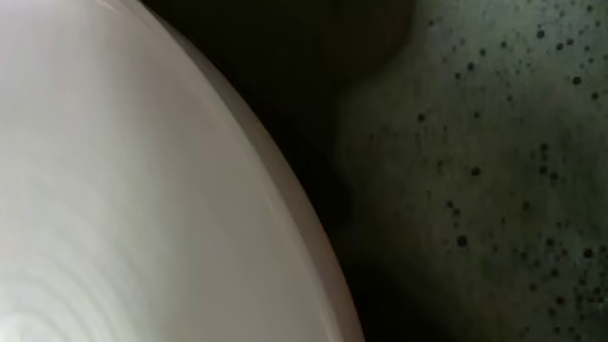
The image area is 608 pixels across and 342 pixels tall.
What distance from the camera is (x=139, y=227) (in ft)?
0.389

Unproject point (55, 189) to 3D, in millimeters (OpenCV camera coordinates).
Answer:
(-50, 4, 130)

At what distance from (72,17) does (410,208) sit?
0.243 feet

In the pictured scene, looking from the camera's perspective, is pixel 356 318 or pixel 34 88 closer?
pixel 356 318

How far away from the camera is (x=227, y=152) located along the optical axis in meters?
0.105

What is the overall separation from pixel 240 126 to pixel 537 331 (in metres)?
0.056

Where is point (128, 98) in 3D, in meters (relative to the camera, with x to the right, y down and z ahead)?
(-0.032, -0.013, 0.116)

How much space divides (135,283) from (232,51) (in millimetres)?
50

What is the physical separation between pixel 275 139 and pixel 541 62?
0.143 ft

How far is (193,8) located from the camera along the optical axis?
107 mm

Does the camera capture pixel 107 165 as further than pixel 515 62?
Yes

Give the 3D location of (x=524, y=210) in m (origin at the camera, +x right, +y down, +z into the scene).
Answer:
(0.030, 0.005, 0.081)

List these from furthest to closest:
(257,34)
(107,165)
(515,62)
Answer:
(107,165), (257,34), (515,62)

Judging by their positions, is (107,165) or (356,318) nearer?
(356,318)

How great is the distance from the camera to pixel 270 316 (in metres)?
0.104

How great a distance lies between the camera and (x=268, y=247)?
10.3 cm

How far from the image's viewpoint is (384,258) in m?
0.093

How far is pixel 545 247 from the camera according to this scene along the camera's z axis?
3.14 inches

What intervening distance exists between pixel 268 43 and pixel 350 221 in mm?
31

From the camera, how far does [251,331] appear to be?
4.20 inches

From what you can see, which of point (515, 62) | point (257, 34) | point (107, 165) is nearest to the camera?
point (515, 62)

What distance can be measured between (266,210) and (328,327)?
0.022 m

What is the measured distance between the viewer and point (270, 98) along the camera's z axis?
101mm
